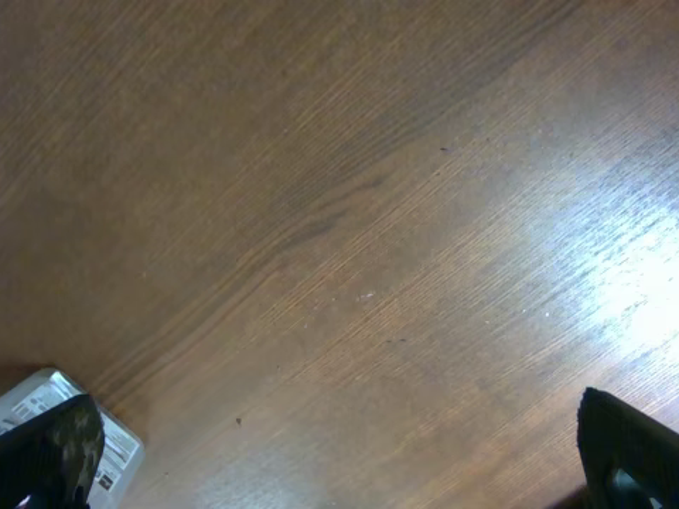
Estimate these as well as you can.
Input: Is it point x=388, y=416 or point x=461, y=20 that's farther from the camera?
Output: Point x=388, y=416
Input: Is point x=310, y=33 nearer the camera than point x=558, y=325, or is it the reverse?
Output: Point x=310, y=33
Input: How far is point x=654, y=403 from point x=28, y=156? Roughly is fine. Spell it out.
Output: Five hundred eighteen millimetres
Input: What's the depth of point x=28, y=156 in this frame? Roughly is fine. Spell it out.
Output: Three hundred twenty-seven millimetres
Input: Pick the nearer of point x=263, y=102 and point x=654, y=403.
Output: Point x=263, y=102
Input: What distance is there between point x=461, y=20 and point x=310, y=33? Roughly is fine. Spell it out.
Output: One hundred millimetres
